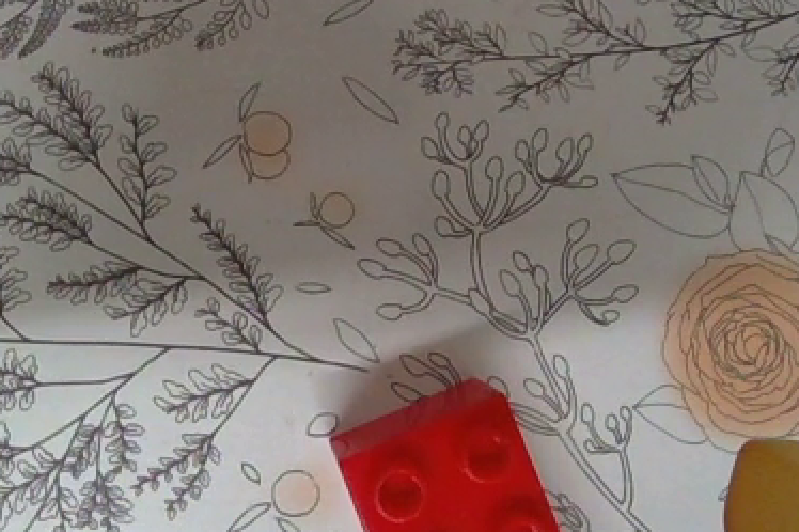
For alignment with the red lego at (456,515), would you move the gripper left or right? right
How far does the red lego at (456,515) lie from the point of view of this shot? 5.6 inches
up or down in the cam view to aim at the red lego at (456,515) down
